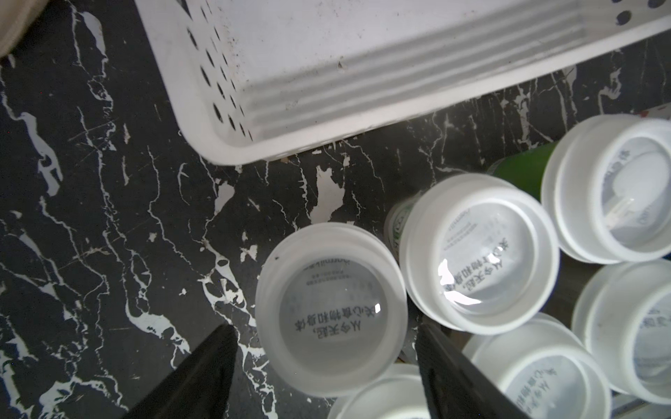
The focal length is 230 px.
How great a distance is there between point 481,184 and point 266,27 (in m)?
0.153

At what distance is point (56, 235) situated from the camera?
0.153 metres

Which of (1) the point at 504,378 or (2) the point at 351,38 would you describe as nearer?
(1) the point at 504,378

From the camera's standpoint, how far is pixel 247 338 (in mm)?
171

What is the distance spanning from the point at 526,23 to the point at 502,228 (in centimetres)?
15.8

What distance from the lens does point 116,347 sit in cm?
16.2

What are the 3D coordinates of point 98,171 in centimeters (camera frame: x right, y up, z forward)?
(-15.0, 2.0, 15.2)

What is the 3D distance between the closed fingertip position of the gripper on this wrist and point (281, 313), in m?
0.021

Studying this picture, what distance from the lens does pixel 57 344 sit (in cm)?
15.8

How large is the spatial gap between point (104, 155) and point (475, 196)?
218mm

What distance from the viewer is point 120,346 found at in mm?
163

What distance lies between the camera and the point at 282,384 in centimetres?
17.7

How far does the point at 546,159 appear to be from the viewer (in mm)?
128

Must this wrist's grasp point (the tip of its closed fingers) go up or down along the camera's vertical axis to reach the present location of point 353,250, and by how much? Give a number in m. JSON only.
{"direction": "up", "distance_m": 0.033}

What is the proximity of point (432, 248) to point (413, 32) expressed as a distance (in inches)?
5.62

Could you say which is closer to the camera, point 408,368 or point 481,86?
point 481,86

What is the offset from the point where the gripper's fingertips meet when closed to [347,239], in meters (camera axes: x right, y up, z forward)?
(0.008, 0.037, 0.002)

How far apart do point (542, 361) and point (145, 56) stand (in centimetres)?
27.7

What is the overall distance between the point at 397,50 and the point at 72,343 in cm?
29.1

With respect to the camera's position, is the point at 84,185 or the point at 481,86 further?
the point at 84,185

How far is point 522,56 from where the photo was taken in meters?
0.172

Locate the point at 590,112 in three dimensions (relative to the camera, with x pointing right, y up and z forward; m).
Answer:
(0.207, 0.068, 0.185)

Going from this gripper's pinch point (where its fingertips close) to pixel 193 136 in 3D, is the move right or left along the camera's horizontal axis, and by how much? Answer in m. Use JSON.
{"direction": "left", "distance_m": 0.051}

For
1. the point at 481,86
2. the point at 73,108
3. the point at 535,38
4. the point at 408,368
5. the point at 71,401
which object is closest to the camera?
the point at 71,401

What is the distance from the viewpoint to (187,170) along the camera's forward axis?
0.517ft

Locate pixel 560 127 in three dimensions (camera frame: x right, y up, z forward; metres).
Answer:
(0.181, 0.057, 0.183)

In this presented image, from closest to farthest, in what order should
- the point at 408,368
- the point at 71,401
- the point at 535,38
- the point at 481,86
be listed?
the point at 71,401, the point at 481,86, the point at 408,368, the point at 535,38
